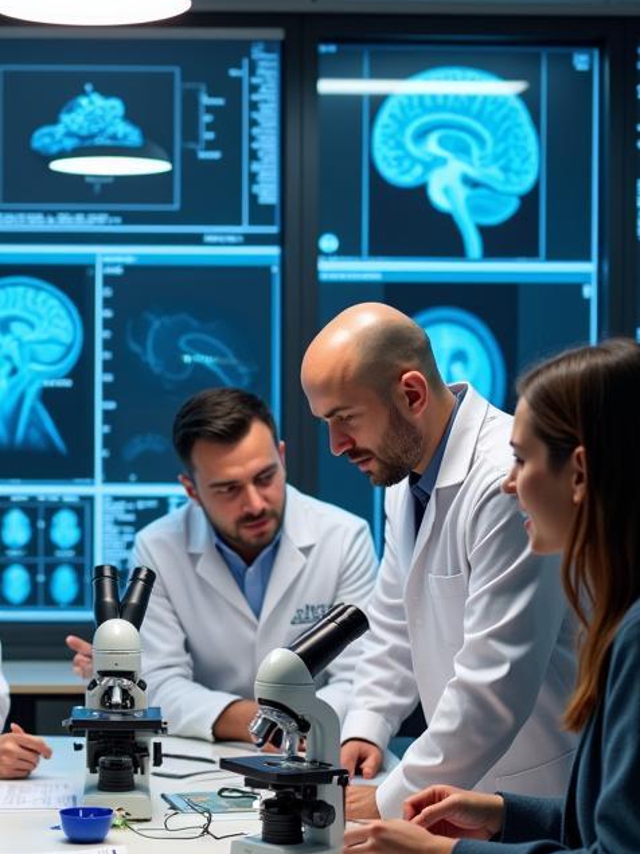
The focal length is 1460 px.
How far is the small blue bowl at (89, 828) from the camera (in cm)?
219.5
